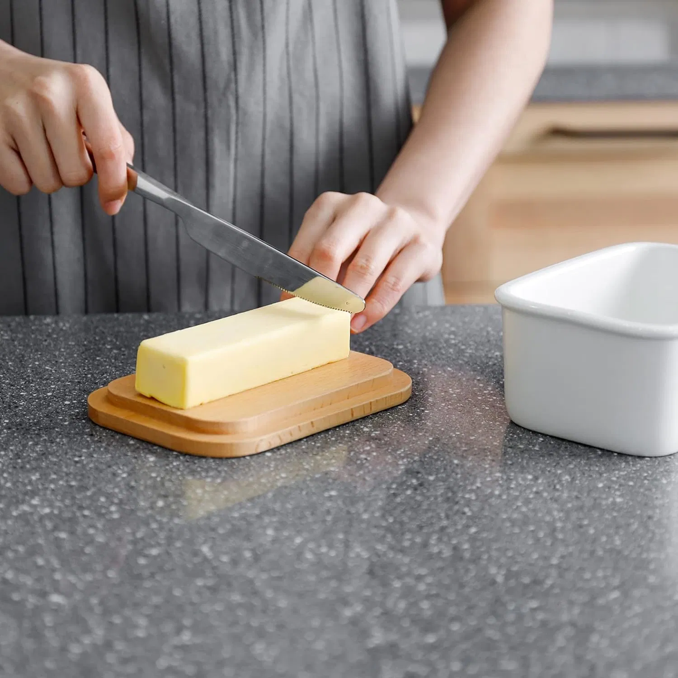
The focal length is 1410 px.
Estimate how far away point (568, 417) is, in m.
0.69
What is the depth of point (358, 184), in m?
1.04
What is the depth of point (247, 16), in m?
0.97
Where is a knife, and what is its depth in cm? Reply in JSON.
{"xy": [245, 248], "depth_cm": 76.2}
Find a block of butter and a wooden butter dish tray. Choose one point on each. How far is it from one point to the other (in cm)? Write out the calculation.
Block of butter: at (241, 352), depth ≈ 71.2 cm
Wooden butter dish tray: at (256, 408), depth ≈ 69.8 cm
Difference in the image plane ≈ 2.9 cm
Depth difference = 71.2 - 69.8 = 1.4 cm
Total distance = √(difference in the image plane² + depth difference²) = √(2.9² + 1.4²) = 3.2 cm
